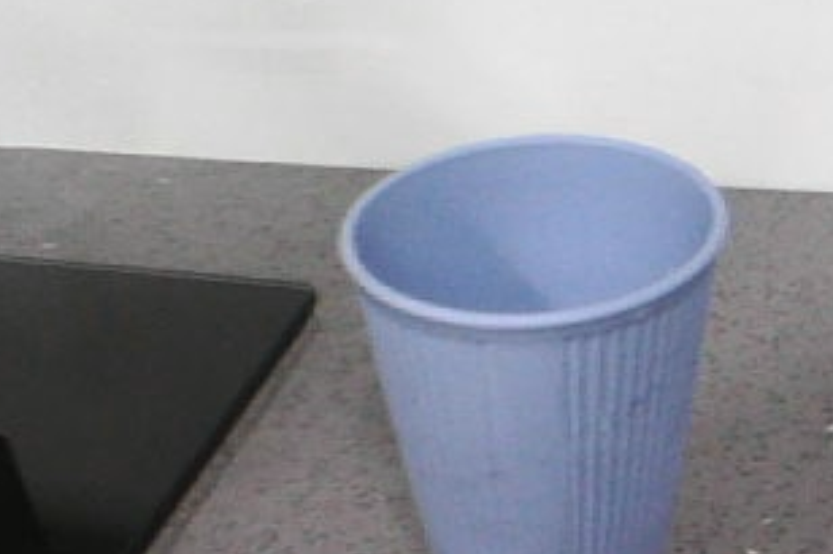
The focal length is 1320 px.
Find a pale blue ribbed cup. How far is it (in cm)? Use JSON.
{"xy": [531, 271], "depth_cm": 32.5}
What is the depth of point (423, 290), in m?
0.318
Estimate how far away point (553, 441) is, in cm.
27.3
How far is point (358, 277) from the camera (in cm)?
26.5
